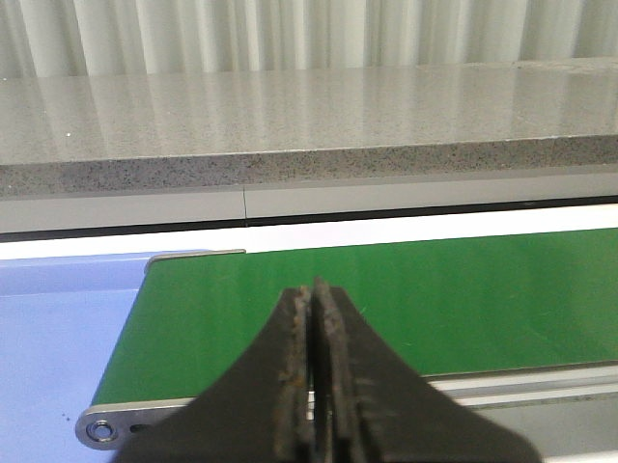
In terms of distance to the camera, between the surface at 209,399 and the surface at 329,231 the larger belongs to the surface at 329,231.
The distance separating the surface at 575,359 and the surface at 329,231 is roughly 32 cm.
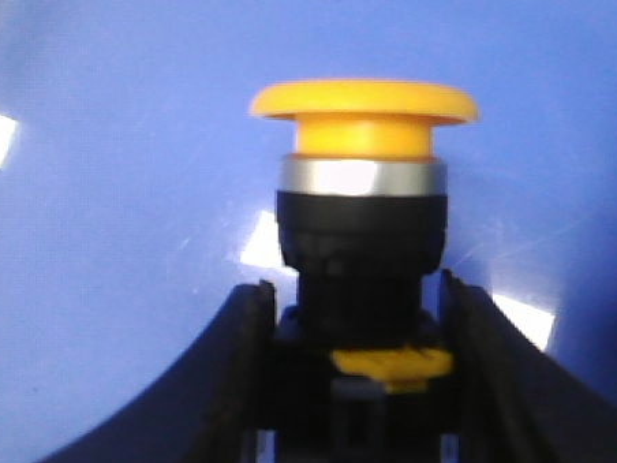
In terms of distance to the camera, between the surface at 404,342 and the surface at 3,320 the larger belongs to the surface at 3,320.
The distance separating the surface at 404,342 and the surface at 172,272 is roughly 8 cm.
